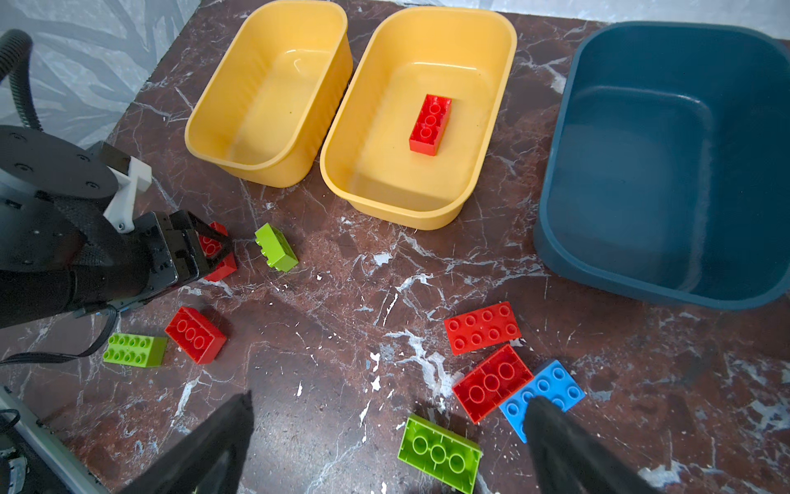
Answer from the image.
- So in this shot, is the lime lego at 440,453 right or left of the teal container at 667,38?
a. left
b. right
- a.
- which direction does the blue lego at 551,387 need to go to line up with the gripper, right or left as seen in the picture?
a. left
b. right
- a.
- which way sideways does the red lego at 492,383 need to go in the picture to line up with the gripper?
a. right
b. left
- b.
